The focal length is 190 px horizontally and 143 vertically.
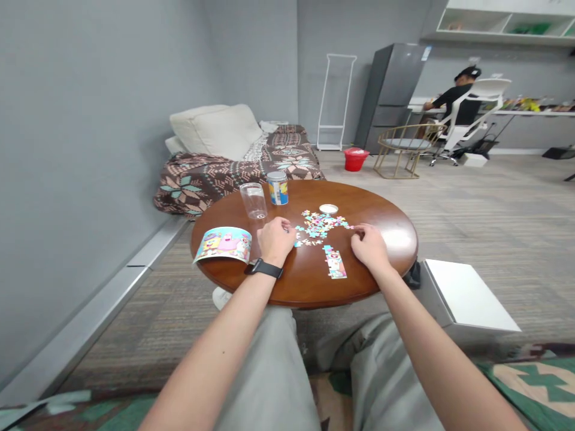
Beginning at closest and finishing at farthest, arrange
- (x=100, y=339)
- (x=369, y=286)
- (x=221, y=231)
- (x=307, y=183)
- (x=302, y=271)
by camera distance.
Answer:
(x=369, y=286) < (x=302, y=271) < (x=221, y=231) < (x=307, y=183) < (x=100, y=339)

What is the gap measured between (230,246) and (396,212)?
48.1cm

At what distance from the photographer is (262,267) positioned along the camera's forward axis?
0.328 metres

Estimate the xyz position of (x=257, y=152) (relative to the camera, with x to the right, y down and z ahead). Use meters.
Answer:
(-0.265, -0.749, 1.726)

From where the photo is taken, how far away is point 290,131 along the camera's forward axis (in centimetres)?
253.8

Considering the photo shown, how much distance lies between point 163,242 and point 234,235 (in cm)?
102.7

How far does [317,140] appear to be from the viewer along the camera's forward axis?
3158mm

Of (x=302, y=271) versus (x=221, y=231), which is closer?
(x=302, y=271)

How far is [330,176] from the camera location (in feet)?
7.210

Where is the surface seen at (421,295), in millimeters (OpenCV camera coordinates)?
(653, 521, 839)

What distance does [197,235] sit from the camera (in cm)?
49.3

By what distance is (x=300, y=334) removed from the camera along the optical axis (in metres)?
0.712

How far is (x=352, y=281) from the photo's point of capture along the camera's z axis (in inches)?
13.29

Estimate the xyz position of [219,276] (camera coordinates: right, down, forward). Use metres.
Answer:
(-0.126, 0.153, 0.369)

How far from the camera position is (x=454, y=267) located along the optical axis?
0.808 metres

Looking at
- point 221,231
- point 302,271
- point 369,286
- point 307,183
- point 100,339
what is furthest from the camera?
point 100,339

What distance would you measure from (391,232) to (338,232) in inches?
5.36

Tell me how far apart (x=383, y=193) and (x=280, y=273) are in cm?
181.1

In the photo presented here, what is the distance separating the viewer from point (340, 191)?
2.099 feet

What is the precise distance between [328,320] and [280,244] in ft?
2.208

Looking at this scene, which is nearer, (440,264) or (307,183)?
(307,183)

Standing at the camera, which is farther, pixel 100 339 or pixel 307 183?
pixel 100 339

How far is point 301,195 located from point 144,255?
3.325ft
